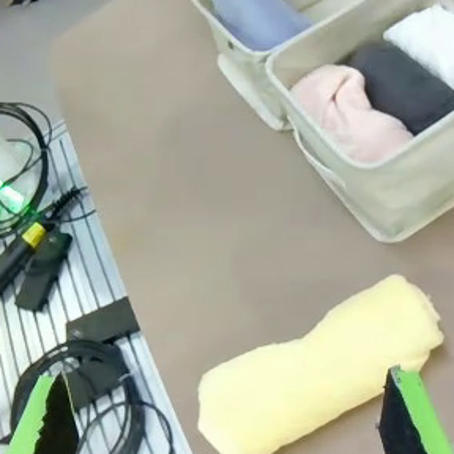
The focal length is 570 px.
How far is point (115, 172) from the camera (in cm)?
82.9
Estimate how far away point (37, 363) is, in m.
0.85
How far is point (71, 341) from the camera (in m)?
0.86
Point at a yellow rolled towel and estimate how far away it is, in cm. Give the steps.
Pixel: (320, 369)
Endpoints: (201, 433), (436, 311)
Span in pixels = sqrt((436 - 201)**2 + (433 - 311)**2) = 265 px
Actual span ~ 24.1 cm
Distance from the camera = focal length * actual span / span in pixels = 570 * 24.1 / 265 = 51.8 cm
